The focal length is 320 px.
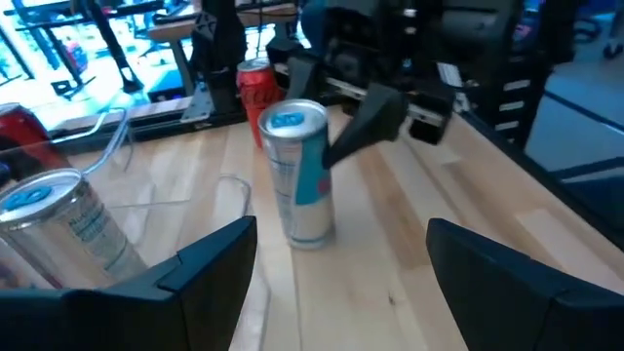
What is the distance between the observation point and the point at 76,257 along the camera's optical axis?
7.98 inches

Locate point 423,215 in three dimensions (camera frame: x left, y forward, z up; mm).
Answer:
(-112, 325, -39)

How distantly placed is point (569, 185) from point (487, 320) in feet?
1.132

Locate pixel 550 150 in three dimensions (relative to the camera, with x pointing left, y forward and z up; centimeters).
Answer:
(-126.0, 167.4, 15.0)

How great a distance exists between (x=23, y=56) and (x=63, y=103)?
75.8cm

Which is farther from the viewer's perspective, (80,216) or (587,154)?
(587,154)

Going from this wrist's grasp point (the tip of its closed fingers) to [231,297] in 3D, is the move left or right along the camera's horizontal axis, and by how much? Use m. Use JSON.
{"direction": "left", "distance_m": 0.032}

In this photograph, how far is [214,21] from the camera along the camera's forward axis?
0.463 metres

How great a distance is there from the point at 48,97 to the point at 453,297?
484.7 cm

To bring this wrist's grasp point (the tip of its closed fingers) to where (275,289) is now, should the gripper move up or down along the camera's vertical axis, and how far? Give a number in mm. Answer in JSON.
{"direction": "down", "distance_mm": 79}

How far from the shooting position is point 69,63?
3606 millimetres

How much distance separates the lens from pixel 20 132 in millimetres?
410

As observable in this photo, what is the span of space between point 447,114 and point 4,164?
0.559 m

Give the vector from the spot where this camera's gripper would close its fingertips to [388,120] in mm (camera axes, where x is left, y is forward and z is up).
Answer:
(-51, 155, 68)

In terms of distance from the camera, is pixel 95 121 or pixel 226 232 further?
pixel 95 121

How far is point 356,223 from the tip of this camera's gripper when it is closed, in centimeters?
22.5

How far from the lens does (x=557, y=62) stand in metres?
0.579

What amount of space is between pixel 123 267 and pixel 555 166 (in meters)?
1.910

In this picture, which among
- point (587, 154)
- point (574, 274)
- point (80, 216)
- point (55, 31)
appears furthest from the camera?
point (55, 31)

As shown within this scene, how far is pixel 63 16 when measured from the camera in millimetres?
3418

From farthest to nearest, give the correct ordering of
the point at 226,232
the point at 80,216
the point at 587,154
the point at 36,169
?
the point at 587,154
the point at 36,169
the point at 80,216
the point at 226,232

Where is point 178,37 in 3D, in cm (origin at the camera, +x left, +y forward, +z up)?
(70.4, 162.0, 72.9)

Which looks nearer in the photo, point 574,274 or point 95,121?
point 574,274

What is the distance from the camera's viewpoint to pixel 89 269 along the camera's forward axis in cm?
21.1

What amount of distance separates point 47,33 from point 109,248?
459.1 centimetres

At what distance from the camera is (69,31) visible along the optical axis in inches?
138.86

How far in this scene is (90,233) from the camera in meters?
0.204
